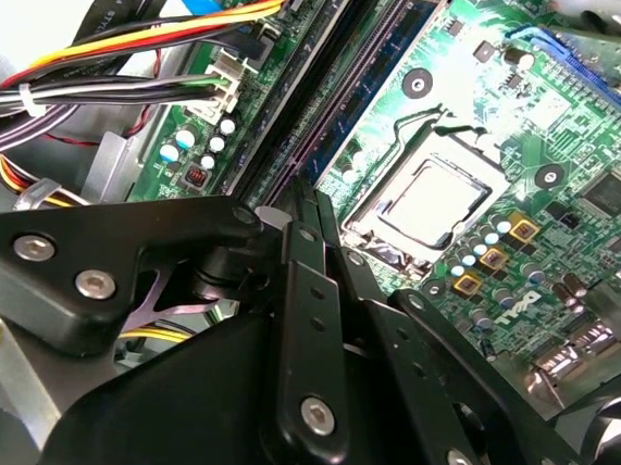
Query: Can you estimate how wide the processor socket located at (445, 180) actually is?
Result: 67 millimetres.
